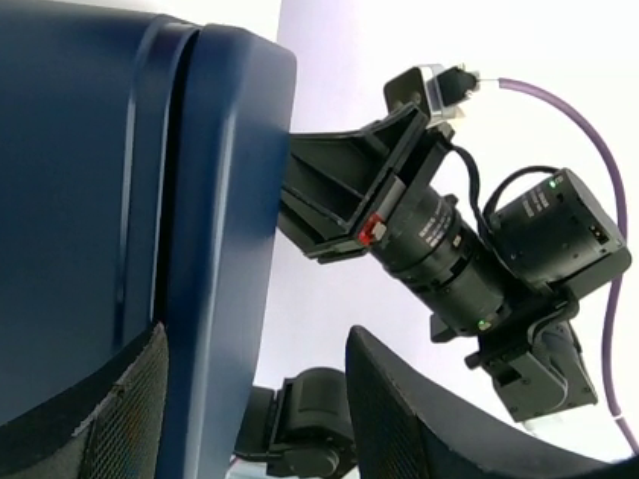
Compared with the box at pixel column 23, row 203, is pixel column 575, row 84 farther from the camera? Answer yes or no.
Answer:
Yes
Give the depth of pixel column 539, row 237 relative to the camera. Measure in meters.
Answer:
0.35 meters
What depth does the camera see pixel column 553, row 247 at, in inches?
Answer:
14 inches
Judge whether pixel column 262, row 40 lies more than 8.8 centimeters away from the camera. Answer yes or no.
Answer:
Yes
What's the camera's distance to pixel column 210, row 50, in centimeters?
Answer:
13 centimeters
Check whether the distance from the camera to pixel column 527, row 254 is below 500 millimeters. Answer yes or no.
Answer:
Yes
